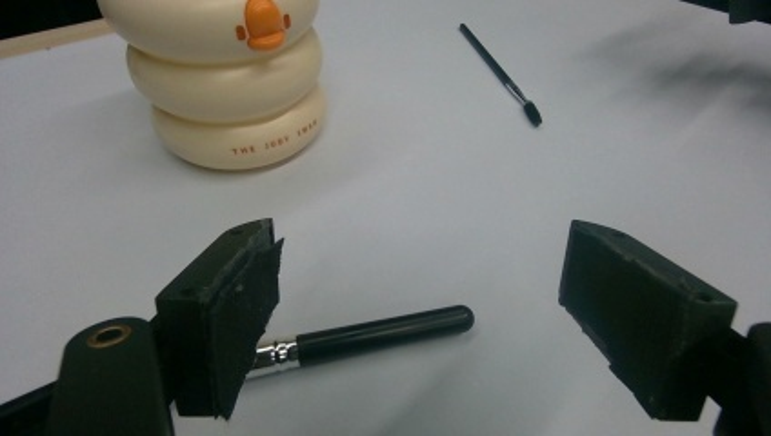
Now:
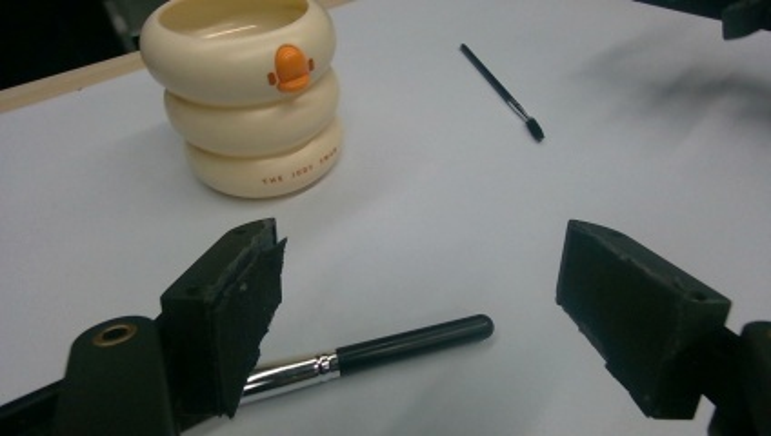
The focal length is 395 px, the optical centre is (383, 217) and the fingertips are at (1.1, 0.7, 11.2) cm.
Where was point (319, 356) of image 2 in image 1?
[276, 344]
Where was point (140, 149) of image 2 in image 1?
[109, 116]
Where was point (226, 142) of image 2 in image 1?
[195, 106]
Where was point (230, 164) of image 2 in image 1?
[199, 131]
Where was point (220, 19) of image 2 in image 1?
out of view
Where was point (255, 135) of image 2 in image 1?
[226, 99]
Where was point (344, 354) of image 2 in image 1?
[305, 342]
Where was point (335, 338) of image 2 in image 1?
[298, 324]
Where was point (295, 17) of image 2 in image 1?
out of view
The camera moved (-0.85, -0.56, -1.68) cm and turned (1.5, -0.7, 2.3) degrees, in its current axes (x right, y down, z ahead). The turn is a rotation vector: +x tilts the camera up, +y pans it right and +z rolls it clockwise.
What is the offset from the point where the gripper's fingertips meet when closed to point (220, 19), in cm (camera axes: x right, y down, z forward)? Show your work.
Match in image 1: out of view, so can't triangulate
Depth ≈ 24.2 cm
Right of the camera ≈ -10.1 cm
Down from the camera ≈ -12.3 cm
From the fingertips = (right, down, depth) - fingertips = (-10.1, -12.3, 24.2) - (1.1, 0.7, 11.2) = (-11.2, -13.0, 13.0) cm
Would closing now pinch that exact spot? no
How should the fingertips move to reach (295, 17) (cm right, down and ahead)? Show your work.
Match in image 1: out of view, so can't triangulate
Depth ≈ 23.8 cm
Right of the camera ≈ -5.4 cm
Down from the camera ≈ -12.2 cm
From the fingertips = (right, down, depth) - fingertips = (-5.4, -12.2, 23.8) - (1.1, 0.7, 11.2) = (-6.5, -12.9, 12.6) cm
Would closing now pinch that exact spot? no
